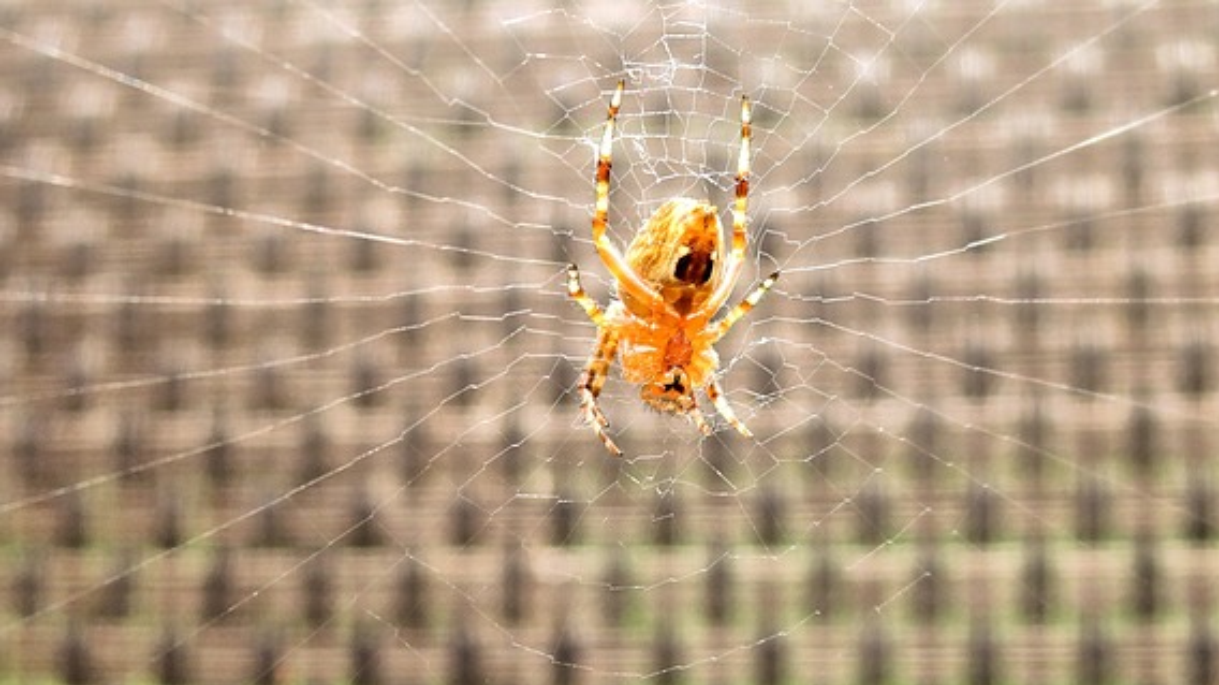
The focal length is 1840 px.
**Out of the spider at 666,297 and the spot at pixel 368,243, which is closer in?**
the spider at 666,297

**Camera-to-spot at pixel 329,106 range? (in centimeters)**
14.0 centimetres

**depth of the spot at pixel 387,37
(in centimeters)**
14.0 centimetres

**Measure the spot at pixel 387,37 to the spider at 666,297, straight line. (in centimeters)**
4.9 centimetres

